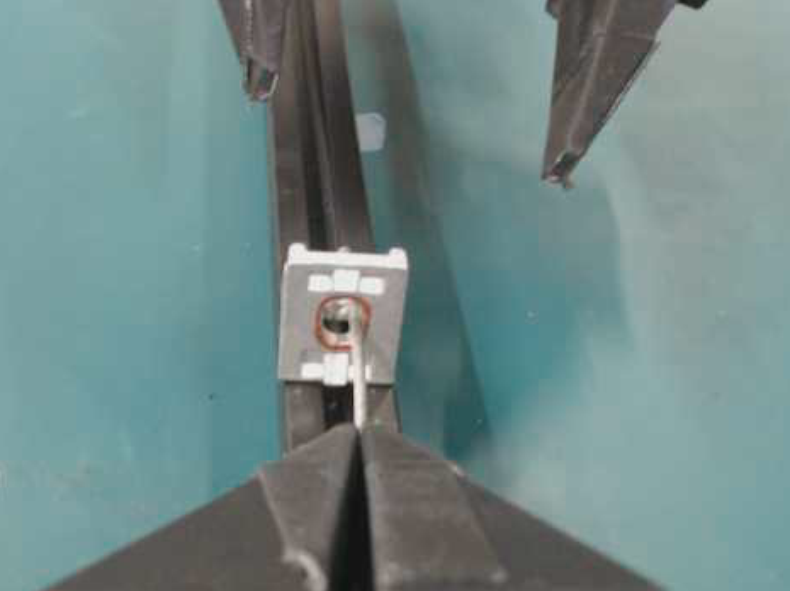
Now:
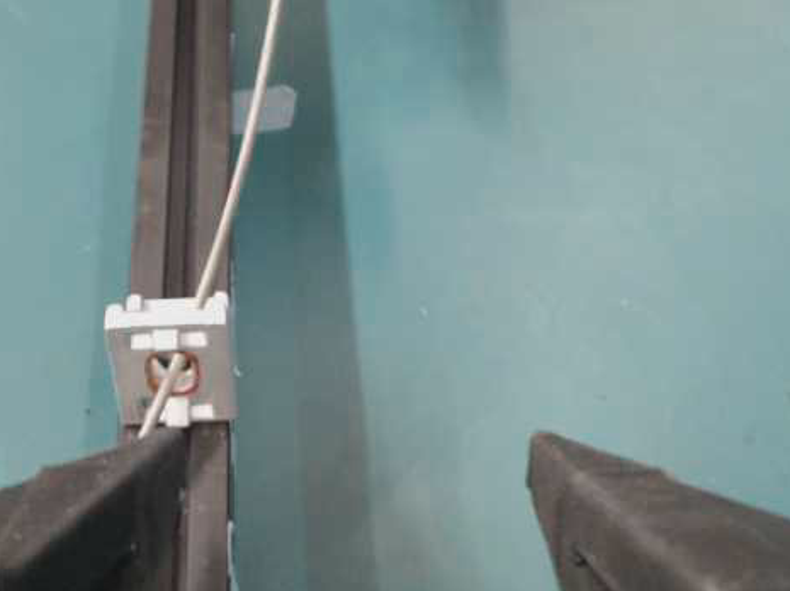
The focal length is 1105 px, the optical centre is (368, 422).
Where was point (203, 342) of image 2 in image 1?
[379, 289]
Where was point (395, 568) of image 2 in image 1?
hidden
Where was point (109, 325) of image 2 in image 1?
[291, 261]
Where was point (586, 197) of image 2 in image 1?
[673, 218]
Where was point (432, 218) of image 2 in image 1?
[528, 232]
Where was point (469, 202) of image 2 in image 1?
[562, 219]
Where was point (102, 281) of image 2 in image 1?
[214, 277]
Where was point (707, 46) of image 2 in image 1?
[769, 92]
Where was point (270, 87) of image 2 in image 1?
[362, 115]
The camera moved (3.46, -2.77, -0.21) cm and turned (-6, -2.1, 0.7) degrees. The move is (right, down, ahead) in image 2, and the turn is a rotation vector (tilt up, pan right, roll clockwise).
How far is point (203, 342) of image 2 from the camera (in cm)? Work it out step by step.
Same point in image 1: (379, 289)
Lens distortion: small
Corrected for the turn = (379, 289) rotated by (6, 2.1, -0.7) degrees = (418, 169)
Parallax in x = 418 − 203 = 215 px
Pixels from centre = 418 − 368 = 50 px
Depth = (focal length × move right − pixels from centre × move ahead) / parallax = (1105 × 3.46 − 50 × (-0.21)) / 215 = (3823.3 − (-10.5)) / 215 = 3833.8 / 215 = 17.8 cm
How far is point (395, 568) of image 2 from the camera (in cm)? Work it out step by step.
Same point in image 1: hidden, so can't triangulate
Depth ≈ 22.0 cm
